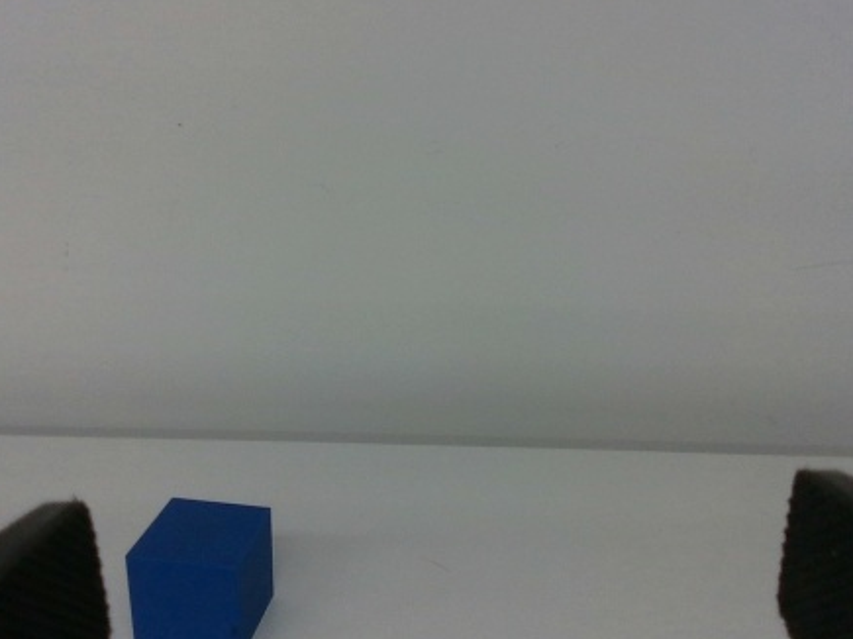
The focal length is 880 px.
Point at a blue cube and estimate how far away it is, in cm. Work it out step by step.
Position in the image: (202, 553)
Opposite edges: (128, 571), (270, 586)
Span in pixels = √((270 − 128)² + (586 − 571)²) = 143 px
True span ≈ 6.9 cm
Depth = focal length × true span / span in pixels = 880 × 6.9 / 143 = 42.5 cm
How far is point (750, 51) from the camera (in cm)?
55.4
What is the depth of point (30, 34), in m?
0.557
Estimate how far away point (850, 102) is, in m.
0.564
